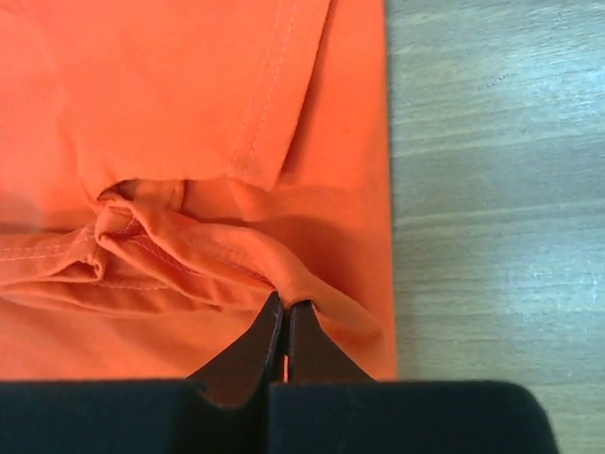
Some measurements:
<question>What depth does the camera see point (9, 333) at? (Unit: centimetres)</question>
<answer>22.3 cm.</answer>
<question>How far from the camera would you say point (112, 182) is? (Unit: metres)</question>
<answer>0.183 m.</answer>
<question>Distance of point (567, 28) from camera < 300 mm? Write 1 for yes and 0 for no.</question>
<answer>1</answer>
